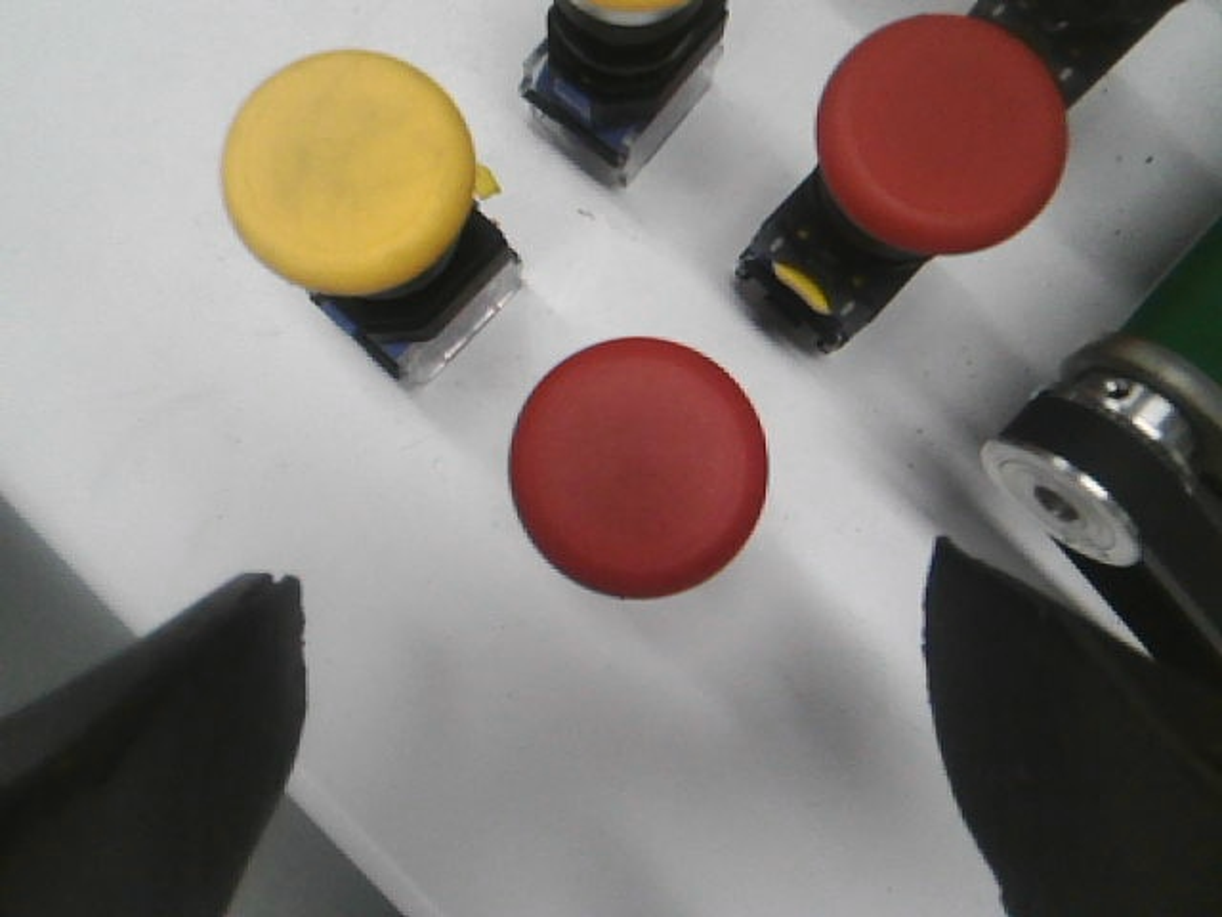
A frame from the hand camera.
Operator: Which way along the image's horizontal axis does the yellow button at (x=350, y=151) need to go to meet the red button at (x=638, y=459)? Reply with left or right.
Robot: Right
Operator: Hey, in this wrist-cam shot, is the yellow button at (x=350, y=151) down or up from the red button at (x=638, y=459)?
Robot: Up
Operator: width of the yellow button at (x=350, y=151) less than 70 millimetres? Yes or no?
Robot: Yes
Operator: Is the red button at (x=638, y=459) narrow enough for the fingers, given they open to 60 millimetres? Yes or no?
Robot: Yes
